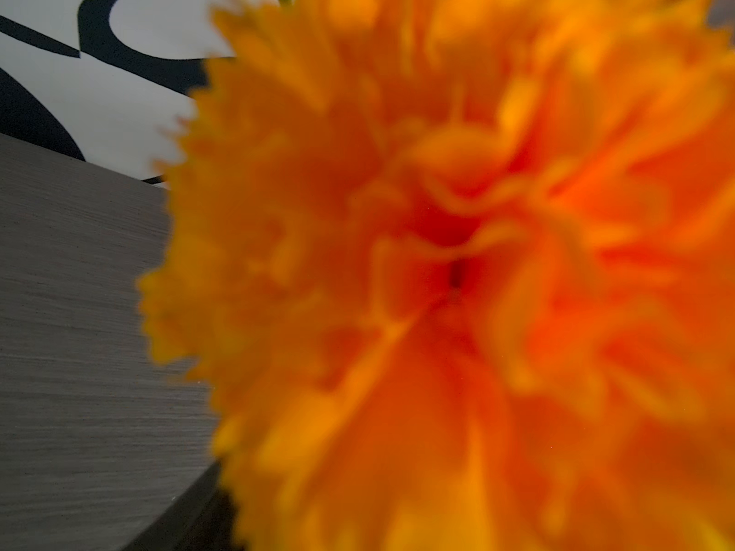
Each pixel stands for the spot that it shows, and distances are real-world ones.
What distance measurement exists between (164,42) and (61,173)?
0.182 metres

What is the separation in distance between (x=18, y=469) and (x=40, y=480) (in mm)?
16

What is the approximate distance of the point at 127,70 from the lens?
0.322 metres

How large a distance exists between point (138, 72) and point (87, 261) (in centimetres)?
18.9

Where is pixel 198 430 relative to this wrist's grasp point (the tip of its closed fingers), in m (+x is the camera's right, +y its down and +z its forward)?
(-0.156, 0.082, 0.192)

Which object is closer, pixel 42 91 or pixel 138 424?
pixel 138 424

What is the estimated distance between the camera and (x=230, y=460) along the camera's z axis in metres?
0.069

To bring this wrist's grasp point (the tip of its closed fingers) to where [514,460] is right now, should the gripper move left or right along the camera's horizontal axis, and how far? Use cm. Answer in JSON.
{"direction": "right", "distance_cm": 2.2}

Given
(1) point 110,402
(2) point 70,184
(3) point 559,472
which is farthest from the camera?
(2) point 70,184

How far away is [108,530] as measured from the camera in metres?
0.231

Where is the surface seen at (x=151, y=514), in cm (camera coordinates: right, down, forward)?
(-16.2, 16.8, 24.6)

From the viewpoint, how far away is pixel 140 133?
0.369 meters

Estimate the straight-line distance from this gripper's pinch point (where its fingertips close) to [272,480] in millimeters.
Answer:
44

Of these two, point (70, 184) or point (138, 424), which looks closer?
point (138, 424)

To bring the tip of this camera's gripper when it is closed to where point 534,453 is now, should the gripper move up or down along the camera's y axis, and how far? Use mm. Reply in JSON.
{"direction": "up", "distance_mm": 18}

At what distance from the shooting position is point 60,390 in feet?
0.847

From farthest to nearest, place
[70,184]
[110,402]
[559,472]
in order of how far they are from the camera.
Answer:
[70,184] > [110,402] > [559,472]

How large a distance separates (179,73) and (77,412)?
0.313 m

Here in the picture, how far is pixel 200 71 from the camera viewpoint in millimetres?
330

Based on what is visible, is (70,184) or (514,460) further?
(70,184)

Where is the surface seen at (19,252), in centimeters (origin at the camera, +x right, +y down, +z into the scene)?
(-31.7, -2.0, 29.6)

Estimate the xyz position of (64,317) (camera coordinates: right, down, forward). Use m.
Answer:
(-0.267, 0.034, 0.285)

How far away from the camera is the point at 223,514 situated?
0.065 meters

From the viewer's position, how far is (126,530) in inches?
9.26

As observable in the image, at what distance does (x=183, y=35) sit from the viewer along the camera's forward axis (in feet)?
1.002

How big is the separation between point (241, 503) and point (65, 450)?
27.5 cm

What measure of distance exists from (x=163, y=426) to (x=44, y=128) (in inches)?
13.29
